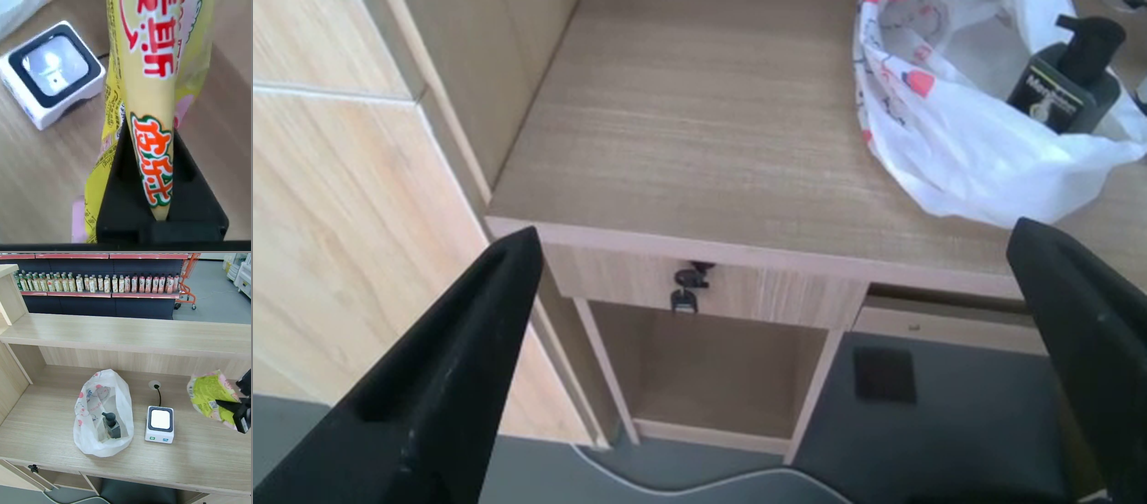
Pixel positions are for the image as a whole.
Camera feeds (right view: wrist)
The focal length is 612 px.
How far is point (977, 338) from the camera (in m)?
0.572
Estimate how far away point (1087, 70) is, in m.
0.427
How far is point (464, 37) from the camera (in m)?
0.417
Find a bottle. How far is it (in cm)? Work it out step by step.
Pixel: (1065, 77)
Edges: (1040, 50), (1118, 96)
Span in the image = √((1118 - 1040)² + (96 - 50)²) = 91 px
Real span ≈ 6.3 cm
Distance = focal length × real span / span in the image = 612 × 6.3 / 91 = 42.4 cm
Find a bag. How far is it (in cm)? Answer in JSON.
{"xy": [957, 94], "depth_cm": 44.4}
